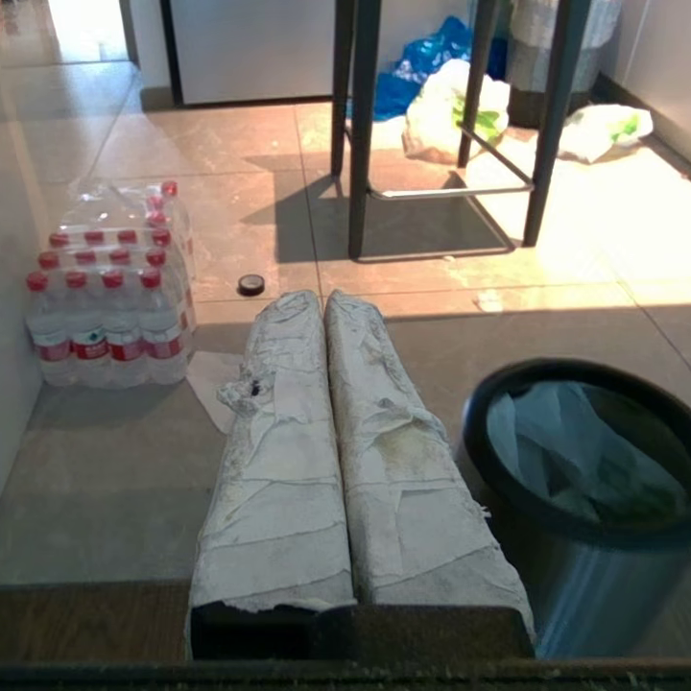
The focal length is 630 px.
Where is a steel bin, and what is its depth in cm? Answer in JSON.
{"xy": [596, 566], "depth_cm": 47.7}
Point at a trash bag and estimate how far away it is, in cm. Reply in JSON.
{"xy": [558, 461], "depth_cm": 63.9}
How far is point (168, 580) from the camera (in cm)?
81.0
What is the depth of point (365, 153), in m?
1.240
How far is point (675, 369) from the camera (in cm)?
106.2
